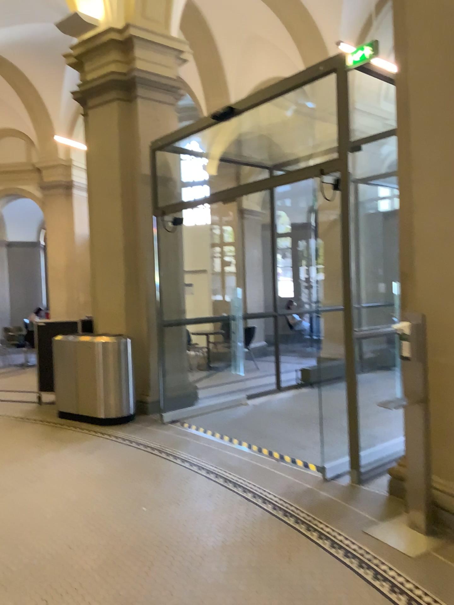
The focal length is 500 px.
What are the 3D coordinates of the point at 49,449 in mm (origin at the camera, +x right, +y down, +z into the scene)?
(-1716, 1491, 4902)

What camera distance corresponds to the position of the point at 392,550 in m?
2.89

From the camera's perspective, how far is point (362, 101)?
3854 mm

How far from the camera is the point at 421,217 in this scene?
129 inches

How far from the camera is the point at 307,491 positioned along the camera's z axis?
3816 millimetres

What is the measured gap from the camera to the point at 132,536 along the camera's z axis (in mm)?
3188

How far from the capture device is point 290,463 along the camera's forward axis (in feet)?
14.6

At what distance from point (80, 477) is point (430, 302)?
3.08m

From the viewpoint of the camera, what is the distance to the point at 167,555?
2.94 metres

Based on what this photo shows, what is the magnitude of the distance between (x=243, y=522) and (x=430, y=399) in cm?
145

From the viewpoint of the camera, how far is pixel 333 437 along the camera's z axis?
16.4 ft

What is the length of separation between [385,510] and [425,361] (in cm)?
112

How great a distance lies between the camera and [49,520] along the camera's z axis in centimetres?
346

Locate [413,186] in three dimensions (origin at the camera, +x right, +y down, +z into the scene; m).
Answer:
(1.23, -0.72, 3.30)

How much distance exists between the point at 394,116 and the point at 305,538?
2.91 meters

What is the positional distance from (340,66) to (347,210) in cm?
110

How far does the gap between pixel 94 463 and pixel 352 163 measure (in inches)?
133

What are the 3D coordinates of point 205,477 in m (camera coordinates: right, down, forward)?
(-0.17, 1.51, 4.18)
